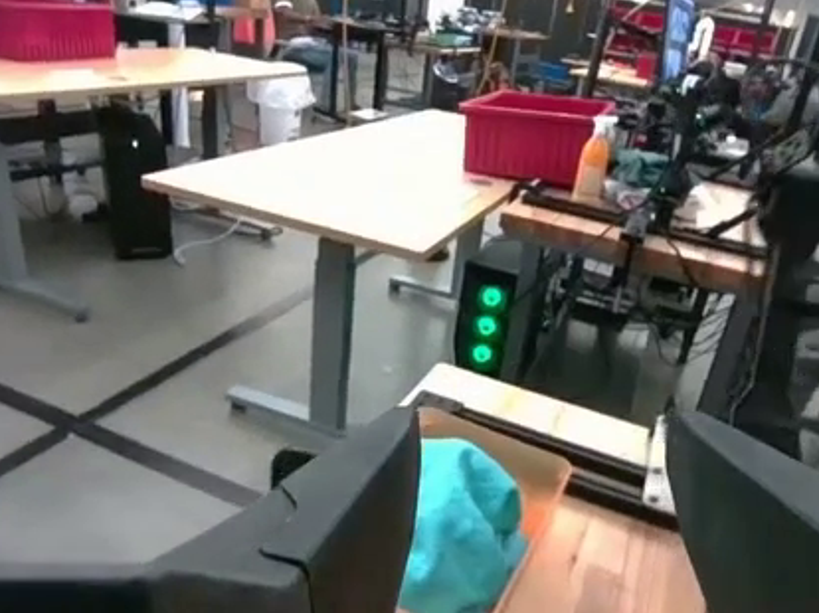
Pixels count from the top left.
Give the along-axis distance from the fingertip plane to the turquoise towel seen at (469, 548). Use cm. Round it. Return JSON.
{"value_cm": 33}
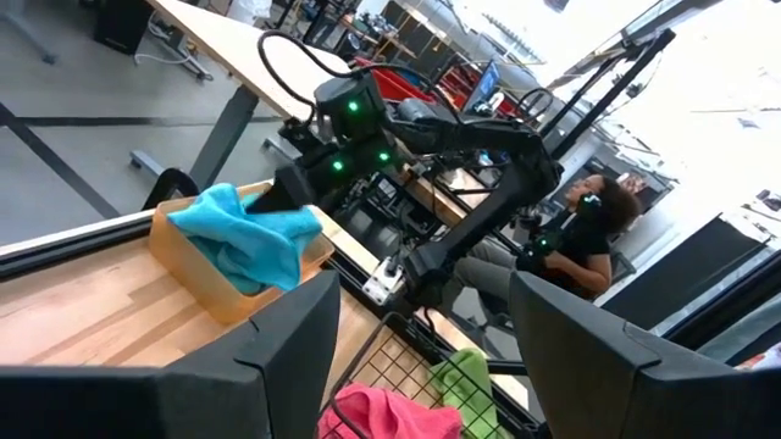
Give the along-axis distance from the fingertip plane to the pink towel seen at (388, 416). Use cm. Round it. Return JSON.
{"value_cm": 27}
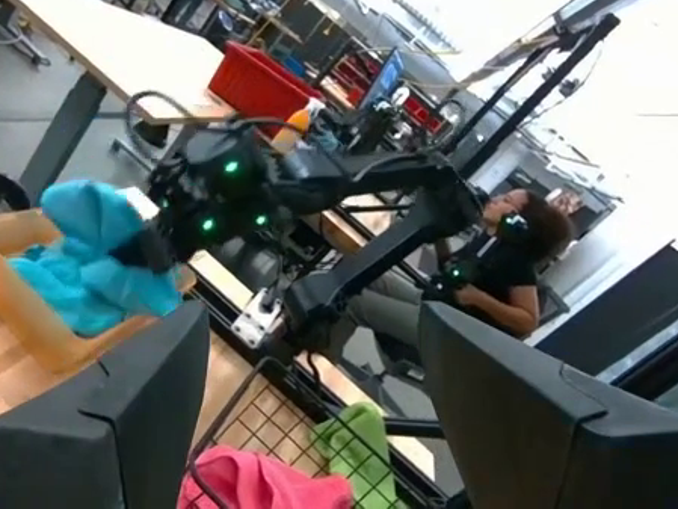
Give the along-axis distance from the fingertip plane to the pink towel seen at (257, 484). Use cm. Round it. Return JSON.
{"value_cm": 27}
